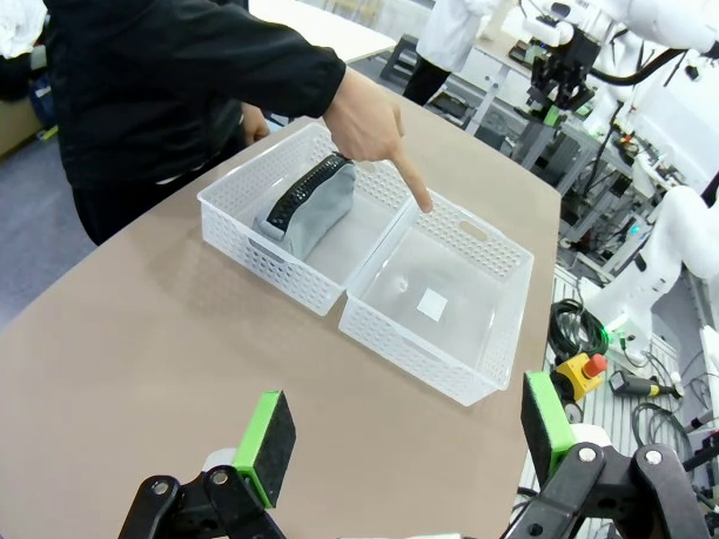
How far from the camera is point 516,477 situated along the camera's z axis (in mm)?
459

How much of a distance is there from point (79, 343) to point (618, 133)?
2853mm

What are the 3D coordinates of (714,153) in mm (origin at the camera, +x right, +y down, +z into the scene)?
(2875, -951, 2490)

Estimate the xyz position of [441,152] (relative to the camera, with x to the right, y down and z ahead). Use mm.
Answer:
(186, -268, 934)

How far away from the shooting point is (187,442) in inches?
14.49

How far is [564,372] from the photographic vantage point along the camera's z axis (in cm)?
75.1

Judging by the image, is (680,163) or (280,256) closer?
(280,256)

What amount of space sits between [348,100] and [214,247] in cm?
25.9

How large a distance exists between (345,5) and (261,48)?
417.1 cm

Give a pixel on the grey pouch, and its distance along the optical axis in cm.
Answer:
(311, 215), 55.6 cm

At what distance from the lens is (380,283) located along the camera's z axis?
1.938 feet

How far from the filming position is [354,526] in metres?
0.367

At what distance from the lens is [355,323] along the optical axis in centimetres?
49.3

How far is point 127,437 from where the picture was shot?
0.346 m

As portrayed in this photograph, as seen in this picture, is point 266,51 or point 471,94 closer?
point 266,51

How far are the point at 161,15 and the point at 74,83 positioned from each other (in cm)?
20.5

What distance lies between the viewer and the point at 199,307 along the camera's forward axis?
18.53 inches

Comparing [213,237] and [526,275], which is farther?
[526,275]
